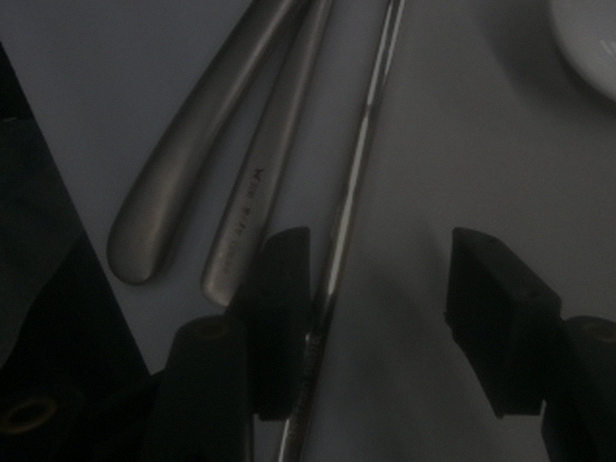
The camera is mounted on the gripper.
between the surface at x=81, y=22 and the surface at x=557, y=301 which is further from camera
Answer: the surface at x=81, y=22
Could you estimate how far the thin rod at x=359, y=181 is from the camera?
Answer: approximately 11.7 centimeters
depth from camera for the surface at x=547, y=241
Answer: approximately 11.1 centimeters
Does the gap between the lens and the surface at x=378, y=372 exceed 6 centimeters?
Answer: yes
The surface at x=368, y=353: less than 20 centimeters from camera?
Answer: yes
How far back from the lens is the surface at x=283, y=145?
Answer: approximately 11.7 centimeters
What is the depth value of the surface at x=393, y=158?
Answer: approximately 11.7 centimeters
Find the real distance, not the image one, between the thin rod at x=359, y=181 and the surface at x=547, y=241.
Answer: approximately 5.5 centimeters
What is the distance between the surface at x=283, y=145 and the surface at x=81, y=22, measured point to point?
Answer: approximately 7.0 centimeters
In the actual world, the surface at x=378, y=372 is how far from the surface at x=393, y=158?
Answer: approximately 5.9 centimeters
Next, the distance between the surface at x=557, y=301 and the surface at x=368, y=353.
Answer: approximately 6.0 centimeters
